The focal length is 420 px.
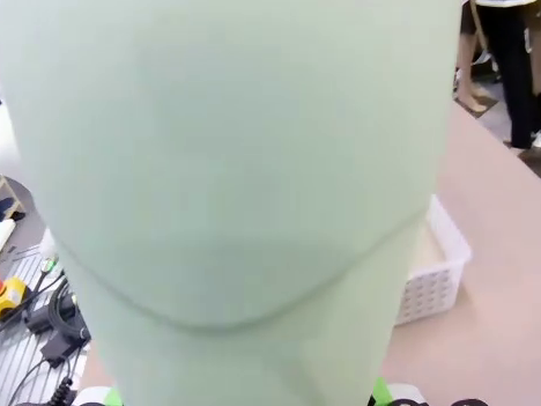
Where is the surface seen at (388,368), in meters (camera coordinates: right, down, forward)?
(0.103, 0.140, 0.332)

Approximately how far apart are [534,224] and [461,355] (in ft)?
0.602

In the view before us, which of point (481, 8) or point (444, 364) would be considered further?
point (481, 8)

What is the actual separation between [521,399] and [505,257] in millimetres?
157

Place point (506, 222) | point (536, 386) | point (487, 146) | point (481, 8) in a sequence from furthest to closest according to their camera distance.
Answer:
point (481, 8) > point (487, 146) > point (506, 222) > point (536, 386)

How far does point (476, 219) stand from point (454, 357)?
0.179 metres

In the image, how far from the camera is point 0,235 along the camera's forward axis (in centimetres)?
100.4

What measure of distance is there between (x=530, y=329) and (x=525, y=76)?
5.462 feet

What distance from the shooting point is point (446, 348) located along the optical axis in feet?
1.075

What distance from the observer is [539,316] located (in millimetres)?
316

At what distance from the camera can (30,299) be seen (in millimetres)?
728

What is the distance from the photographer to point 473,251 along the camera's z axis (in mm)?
402

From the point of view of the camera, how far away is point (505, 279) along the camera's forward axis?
0.360 meters

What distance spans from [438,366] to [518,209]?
219 millimetres

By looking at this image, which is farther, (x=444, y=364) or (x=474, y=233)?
(x=474, y=233)

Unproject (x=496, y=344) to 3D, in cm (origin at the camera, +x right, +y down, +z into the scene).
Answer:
(19.7, 11.9, 31.3)

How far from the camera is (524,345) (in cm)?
30.1

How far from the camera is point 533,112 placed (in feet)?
5.399

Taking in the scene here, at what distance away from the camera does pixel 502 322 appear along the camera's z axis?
0.326 metres

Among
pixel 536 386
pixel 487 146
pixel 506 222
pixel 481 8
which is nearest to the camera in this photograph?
pixel 536 386

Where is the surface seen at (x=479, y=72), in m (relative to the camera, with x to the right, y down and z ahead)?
(1.435, -0.904, 2.547)

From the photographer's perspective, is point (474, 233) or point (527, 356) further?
point (474, 233)

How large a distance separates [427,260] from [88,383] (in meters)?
0.390
